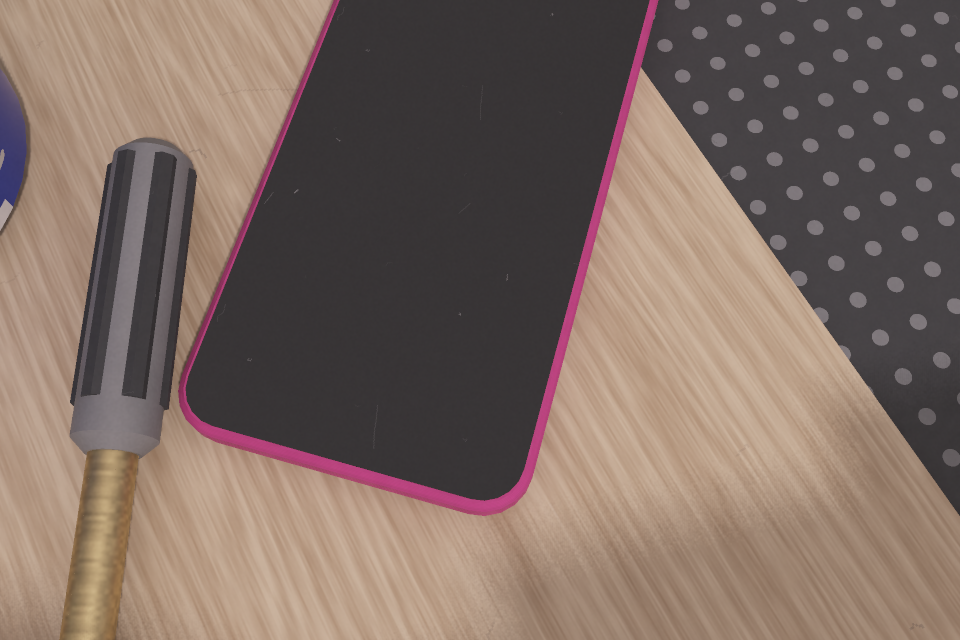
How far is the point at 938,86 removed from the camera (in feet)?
0.766

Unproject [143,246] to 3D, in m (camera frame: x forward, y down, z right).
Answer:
(0.198, -0.015, -0.069)

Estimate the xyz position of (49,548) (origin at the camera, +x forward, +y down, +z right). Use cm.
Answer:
(19.4, 4.6, -8.7)

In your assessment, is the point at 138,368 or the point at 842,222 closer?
the point at 138,368

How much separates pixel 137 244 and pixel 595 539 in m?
0.111

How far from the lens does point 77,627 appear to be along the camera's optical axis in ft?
0.575

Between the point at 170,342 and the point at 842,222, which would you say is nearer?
the point at 170,342

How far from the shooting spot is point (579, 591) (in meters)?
0.191

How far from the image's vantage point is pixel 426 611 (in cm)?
19.0

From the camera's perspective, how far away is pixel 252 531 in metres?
0.195

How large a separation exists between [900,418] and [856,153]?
64mm

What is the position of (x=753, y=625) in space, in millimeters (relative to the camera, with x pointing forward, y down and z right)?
(189, 60, 54)

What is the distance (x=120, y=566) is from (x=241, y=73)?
11.8cm

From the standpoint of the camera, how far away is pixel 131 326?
0.192m

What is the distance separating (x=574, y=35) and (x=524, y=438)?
98 millimetres

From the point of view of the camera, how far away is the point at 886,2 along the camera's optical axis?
242 mm

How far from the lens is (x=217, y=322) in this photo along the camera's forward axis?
20.2cm

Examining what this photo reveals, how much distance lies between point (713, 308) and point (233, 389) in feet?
0.342

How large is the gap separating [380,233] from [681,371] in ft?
0.235

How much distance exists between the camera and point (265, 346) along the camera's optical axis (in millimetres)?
200
